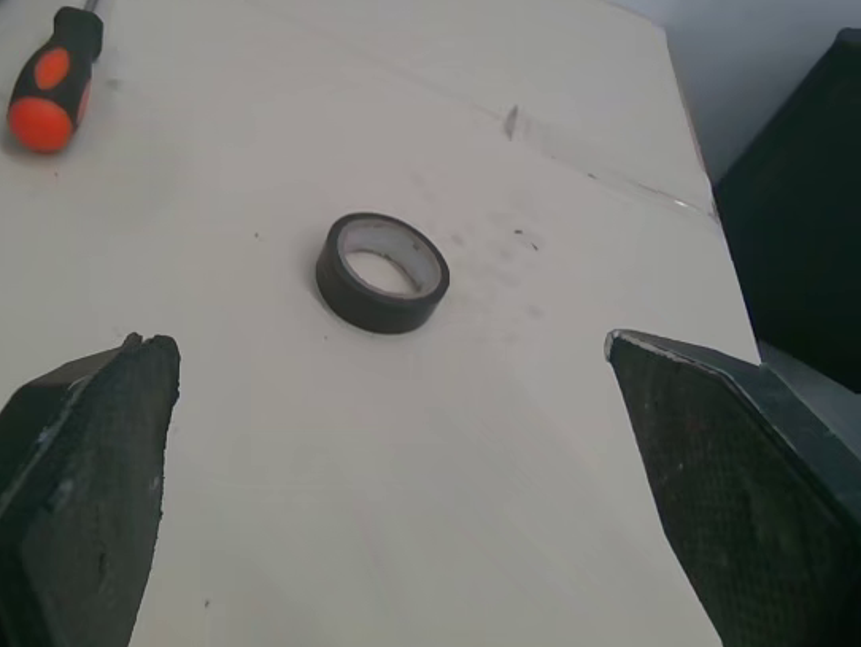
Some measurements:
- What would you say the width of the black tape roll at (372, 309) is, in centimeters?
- approximately 4.6 cm
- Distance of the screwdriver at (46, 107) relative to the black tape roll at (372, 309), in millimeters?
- approximately 138 mm
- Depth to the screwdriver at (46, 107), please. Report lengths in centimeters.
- approximately 22.4 cm
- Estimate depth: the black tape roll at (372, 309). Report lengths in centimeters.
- approximately 21.9 cm
